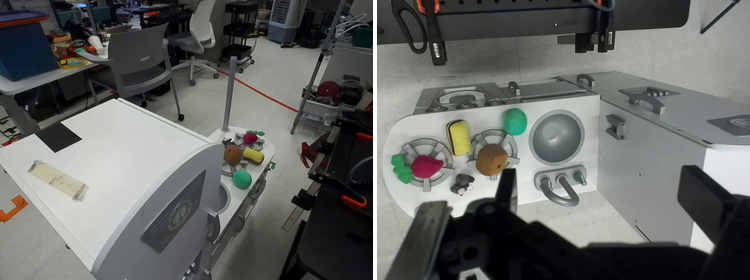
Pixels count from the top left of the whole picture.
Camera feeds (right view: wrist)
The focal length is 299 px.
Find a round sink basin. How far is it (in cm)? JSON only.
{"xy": [557, 143], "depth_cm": 86.1}
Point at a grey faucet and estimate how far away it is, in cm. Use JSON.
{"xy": [563, 202], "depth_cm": 79.9}
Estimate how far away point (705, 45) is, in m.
1.369
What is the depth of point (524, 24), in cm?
62.7
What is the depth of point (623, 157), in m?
0.754
